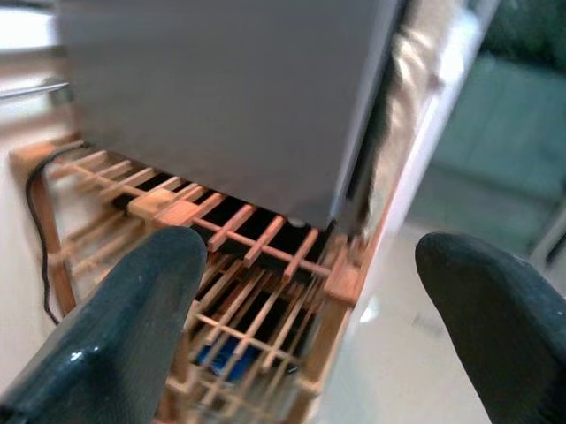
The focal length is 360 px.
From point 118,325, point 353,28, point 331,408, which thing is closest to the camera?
point 118,325

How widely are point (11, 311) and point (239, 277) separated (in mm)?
360

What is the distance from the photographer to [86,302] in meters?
0.063

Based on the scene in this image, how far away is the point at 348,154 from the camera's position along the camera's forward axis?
376 mm

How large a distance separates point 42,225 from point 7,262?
7.2 centimetres

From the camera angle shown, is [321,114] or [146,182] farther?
[146,182]

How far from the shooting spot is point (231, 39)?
37.3 cm

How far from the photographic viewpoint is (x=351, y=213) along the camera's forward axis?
40.6 centimetres

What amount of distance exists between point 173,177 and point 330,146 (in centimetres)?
23.5

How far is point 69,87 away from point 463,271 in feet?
1.883

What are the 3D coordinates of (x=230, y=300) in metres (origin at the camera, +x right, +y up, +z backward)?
(-0.097, -0.153, -0.626)

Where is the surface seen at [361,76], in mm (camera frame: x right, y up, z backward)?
(71, 128, -337)

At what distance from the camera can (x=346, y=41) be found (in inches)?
12.97

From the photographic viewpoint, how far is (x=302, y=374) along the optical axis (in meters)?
0.477

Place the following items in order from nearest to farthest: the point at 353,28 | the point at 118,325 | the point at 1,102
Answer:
the point at 118,325 < the point at 353,28 < the point at 1,102

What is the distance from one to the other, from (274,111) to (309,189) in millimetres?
96

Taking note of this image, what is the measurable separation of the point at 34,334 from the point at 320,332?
0.522 meters

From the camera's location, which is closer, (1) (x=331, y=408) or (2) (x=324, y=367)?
(2) (x=324, y=367)

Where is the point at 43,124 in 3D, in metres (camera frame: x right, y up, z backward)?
(-0.350, 0.128, -0.517)

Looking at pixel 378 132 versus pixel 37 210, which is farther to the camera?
pixel 37 210

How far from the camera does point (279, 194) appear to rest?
1.449 feet

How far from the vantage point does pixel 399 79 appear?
32.1 cm

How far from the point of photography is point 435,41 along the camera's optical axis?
12.96 inches
